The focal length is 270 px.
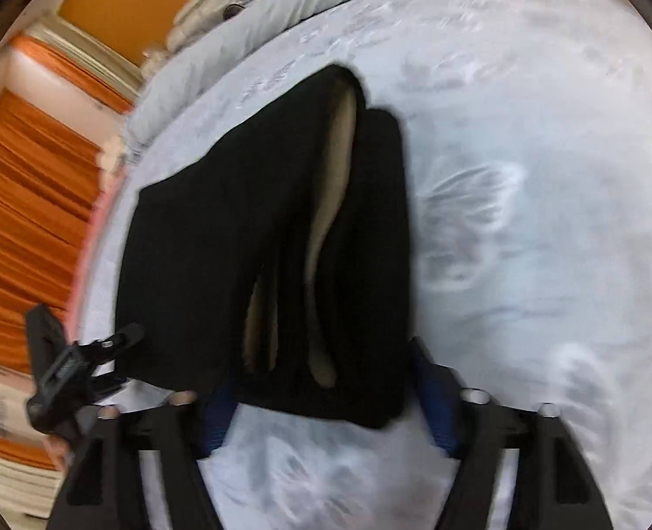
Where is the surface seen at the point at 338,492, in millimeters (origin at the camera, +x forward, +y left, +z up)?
(104, -6, -117)

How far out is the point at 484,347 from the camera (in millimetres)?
99

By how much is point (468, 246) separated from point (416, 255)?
0.089 ft

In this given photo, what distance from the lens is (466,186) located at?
0.425ft

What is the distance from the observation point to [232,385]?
3.65 inches

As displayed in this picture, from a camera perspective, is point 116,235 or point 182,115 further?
point 182,115

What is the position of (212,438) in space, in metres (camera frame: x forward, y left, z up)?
(0.068, 0.036, -0.054)

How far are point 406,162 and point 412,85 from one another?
3.65 inches

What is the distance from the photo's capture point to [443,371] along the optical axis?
3.41 inches

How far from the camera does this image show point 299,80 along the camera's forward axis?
0.30 m

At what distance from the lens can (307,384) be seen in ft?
0.41

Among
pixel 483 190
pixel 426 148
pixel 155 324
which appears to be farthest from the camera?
pixel 155 324

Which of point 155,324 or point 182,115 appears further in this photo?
point 182,115

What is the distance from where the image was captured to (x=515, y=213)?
0.359 ft

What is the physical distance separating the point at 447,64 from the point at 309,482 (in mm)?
323

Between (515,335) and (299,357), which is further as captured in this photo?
(299,357)

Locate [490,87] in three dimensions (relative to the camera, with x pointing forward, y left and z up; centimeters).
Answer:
(14.1, -12.0, 13.3)

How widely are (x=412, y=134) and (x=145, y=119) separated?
1160mm

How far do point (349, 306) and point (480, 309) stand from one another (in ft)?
0.20

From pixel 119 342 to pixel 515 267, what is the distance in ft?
0.91

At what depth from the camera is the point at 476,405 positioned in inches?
2.60

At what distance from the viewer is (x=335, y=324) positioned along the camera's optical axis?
0.402 ft

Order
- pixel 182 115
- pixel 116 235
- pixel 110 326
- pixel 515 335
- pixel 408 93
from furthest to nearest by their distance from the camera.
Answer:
pixel 182 115, pixel 116 235, pixel 110 326, pixel 408 93, pixel 515 335
